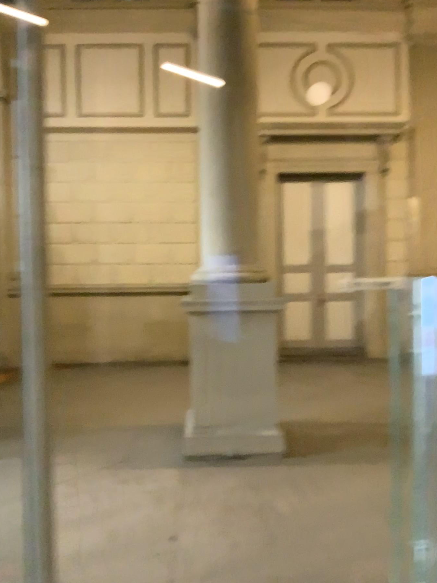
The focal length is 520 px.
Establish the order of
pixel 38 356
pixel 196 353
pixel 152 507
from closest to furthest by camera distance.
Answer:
pixel 38 356
pixel 152 507
pixel 196 353

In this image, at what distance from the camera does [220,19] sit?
4383mm

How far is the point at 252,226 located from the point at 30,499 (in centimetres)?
342

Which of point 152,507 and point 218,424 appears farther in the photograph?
point 218,424

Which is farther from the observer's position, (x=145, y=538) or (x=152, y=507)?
(x=152, y=507)

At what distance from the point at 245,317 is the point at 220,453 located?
1.15m

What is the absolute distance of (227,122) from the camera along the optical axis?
4485 mm

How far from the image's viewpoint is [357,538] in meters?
3.02

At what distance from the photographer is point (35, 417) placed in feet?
4.63

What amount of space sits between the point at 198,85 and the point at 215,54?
294mm

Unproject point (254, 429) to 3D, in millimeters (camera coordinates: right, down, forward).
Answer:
(307, 1162, 4428)

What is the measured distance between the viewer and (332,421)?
493cm

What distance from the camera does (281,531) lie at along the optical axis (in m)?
3.13

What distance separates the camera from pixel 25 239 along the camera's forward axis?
141 centimetres

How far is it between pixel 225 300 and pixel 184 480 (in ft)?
4.76

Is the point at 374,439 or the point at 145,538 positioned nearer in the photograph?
the point at 145,538

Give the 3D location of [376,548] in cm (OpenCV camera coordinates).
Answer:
(87, 142, 290)

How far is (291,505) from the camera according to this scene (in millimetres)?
3476

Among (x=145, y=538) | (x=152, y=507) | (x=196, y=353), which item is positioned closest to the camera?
(x=145, y=538)

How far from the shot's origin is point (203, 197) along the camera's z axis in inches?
178

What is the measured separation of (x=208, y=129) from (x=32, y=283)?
3.38m

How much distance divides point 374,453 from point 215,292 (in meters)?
1.87

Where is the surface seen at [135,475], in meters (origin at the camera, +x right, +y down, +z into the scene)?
(-0.63, 1.40, 3.99)
